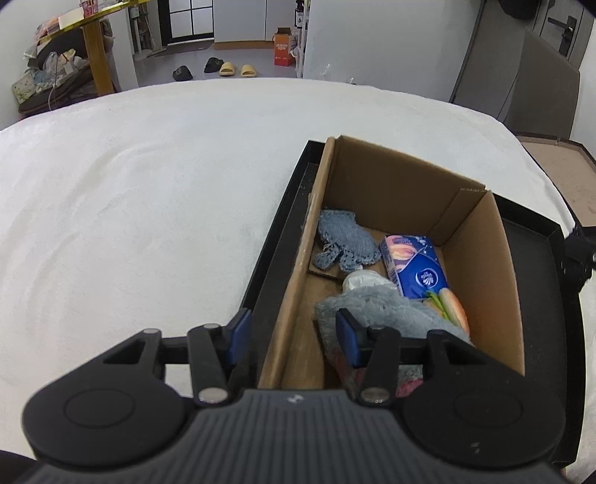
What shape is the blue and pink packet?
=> Roughly rectangular
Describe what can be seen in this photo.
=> A black gripper reaches over a table covered in white cloth, where an open cardboard box sits in a black tray. Inside the box are a bunched blue-grey item, a blue and pink packet, something orange and green, and a larger grey bundle. Slippers and a red box are on the floor in the background.
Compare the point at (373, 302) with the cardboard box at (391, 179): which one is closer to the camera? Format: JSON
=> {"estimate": "point at (373, 302)"}
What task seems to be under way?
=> Packing or unpacking items
